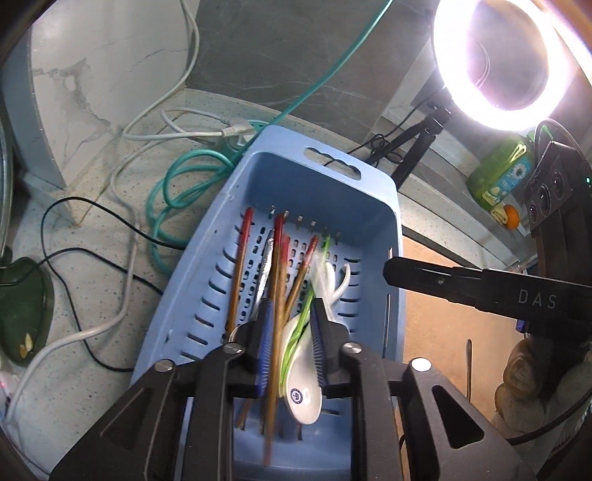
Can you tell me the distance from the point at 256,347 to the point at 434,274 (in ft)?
0.32

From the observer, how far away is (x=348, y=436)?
0.467 ft

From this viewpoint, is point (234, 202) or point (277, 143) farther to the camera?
point (277, 143)

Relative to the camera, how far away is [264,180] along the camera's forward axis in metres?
0.24

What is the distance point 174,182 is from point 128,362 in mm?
224

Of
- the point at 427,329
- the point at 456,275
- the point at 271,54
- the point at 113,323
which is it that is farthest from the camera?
the point at 271,54

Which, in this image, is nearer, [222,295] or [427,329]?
[222,295]

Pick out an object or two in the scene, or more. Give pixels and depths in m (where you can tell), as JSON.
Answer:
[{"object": "blue slotted basket", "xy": [381, 192], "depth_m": 0.251}, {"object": "wooden board", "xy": [444, 315], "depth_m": 0.254}, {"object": "red-tipped wooden chopstick", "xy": [276, 333]}]

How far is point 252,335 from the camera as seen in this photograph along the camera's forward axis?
93 millimetres

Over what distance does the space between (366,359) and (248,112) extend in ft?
1.33

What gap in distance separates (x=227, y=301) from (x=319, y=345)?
0.479 feet

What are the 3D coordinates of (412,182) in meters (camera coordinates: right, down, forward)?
(0.240, -0.129, 0.401)

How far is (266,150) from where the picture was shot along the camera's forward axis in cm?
22.2

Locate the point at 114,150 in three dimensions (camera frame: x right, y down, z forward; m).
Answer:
(-0.237, -0.128, 0.214)

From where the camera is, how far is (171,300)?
4.93 inches

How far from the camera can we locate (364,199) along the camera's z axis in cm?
24.5

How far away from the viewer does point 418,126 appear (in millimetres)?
271

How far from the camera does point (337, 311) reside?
0.782 ft
